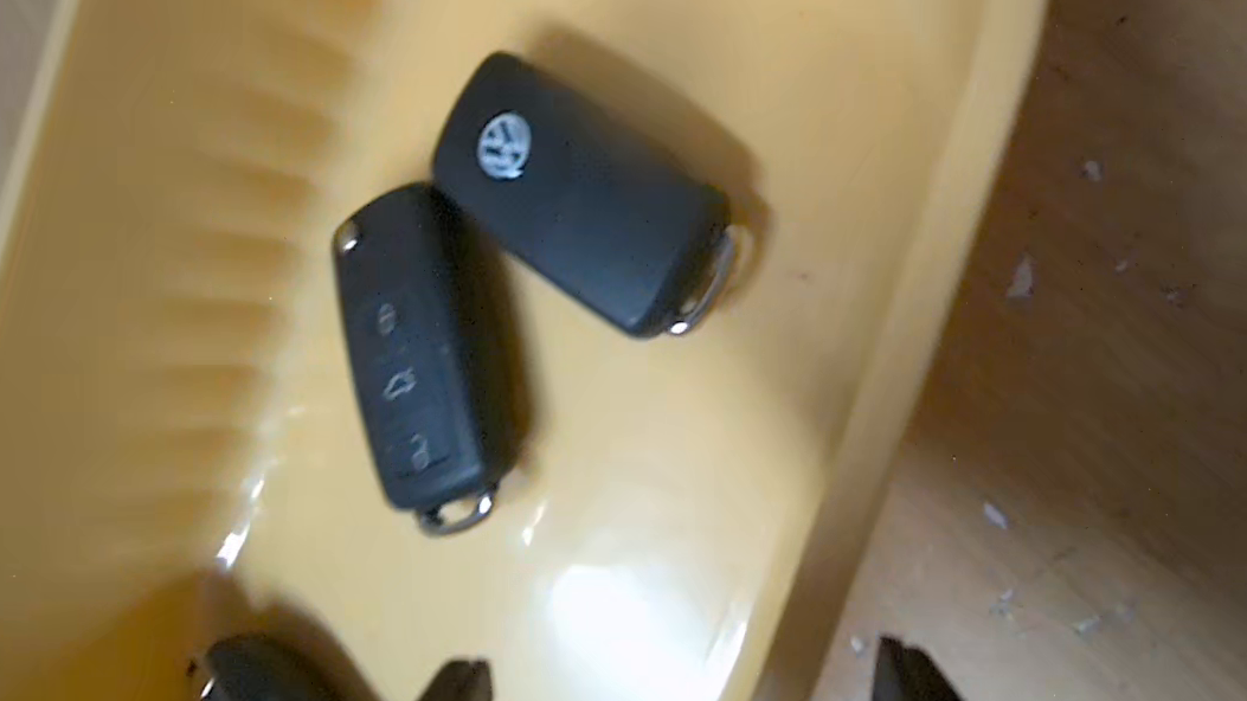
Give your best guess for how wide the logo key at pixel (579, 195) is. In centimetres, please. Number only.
3.3
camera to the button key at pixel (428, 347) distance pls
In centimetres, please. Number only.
16.5
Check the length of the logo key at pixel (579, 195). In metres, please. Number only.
0.067
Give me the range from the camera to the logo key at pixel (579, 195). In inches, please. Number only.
6.1
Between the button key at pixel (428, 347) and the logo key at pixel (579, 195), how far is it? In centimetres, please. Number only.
4.5
